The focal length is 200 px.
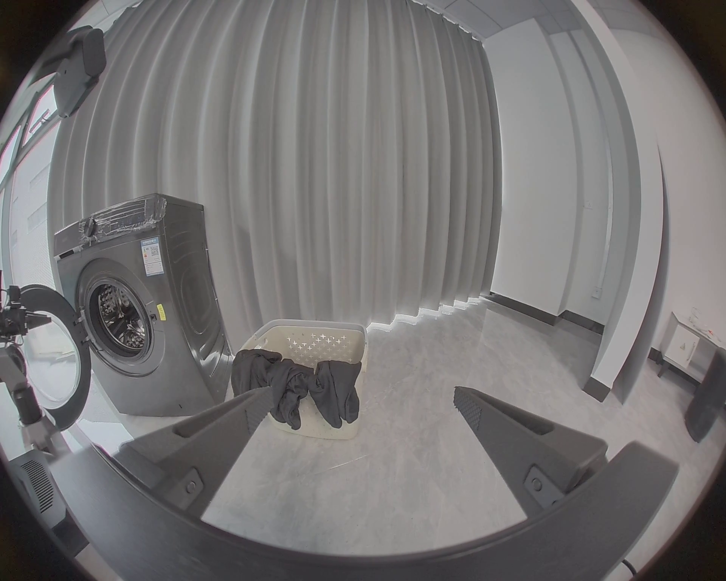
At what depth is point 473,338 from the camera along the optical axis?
3.901 ft

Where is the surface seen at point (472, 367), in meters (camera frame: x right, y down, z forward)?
(0.576, 0.409, 0.915)

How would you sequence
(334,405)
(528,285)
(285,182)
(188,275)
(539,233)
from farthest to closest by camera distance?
(528,285) > (539,233) > (285,182) > (188,275) > (334,405)

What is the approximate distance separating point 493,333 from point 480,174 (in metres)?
1.24

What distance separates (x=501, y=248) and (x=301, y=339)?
1.90 metres

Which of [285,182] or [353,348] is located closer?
[353,348]

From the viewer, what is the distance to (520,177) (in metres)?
1.25

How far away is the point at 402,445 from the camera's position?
0.56m

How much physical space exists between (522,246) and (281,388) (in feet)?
6.47

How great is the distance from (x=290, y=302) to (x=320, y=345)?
0.46m

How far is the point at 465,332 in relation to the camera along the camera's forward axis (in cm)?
126.9

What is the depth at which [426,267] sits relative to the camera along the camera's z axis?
1.39m

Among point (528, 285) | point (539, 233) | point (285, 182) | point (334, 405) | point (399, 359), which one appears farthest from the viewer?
point (528, 285)

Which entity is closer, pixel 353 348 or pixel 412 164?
pixel 353 348

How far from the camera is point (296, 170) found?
0.83 m

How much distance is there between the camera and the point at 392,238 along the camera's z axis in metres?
1.16

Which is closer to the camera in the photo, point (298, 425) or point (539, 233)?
point (298, 425)

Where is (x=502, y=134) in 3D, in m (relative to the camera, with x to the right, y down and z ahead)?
(1.268, -1.431, 1.255)

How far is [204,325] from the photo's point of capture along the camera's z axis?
2.163 ft

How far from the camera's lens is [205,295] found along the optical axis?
2.330 feet

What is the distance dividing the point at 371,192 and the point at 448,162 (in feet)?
2.09

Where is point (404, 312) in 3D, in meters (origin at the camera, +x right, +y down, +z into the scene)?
(0.307, 0.166, 1.444)

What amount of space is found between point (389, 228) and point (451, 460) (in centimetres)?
114.6
